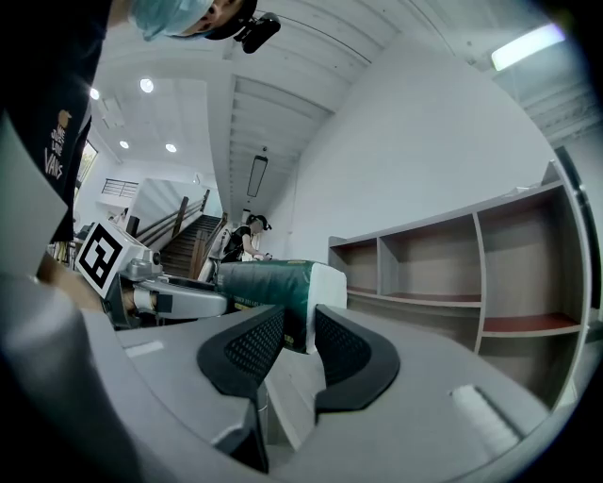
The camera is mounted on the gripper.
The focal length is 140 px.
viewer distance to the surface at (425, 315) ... 35 cm.
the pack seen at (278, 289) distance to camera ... 11 cm.
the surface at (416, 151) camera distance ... 47 cm.
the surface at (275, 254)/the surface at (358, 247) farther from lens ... The surface at (275, 254).
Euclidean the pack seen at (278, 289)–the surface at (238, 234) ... 169 cm.
